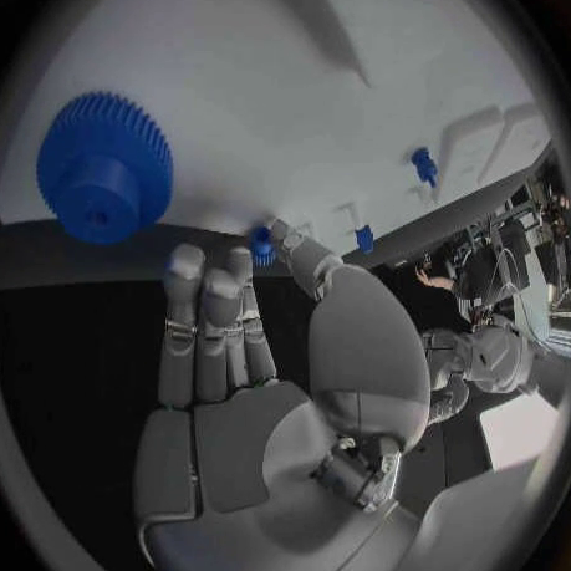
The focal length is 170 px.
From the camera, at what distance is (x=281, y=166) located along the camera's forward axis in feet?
0.267

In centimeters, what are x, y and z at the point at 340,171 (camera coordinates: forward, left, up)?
(9.4, -3.5, 5.8)

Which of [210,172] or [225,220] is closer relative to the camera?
[210,172]

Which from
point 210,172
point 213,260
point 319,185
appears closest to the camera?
point 210,172

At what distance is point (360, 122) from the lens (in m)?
0.062

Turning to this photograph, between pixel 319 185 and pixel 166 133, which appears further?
pixel 319 185

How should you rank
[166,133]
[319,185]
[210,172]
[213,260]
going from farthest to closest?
[213,260] > [319,185] > [210,172] > [166,133]

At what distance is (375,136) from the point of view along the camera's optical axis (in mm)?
70

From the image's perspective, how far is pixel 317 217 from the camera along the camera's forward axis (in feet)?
0.468

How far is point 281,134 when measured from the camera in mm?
64

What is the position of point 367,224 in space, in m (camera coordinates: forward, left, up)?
(0.185, -0.100, 0.059)

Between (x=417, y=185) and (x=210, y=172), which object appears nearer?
(x=210, y=172)

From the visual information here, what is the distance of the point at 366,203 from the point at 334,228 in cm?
4.4

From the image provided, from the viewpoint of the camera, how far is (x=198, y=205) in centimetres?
8.8

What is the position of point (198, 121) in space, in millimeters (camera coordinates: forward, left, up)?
(46, 32, 49)

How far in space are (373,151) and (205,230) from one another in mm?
125

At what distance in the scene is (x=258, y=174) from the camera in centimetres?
8.3

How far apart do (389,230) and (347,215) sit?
12.4 cm

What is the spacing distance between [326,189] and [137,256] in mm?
167

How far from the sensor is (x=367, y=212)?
0.154 m

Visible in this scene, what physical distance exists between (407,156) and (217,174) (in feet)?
0.398

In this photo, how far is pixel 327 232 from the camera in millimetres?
178
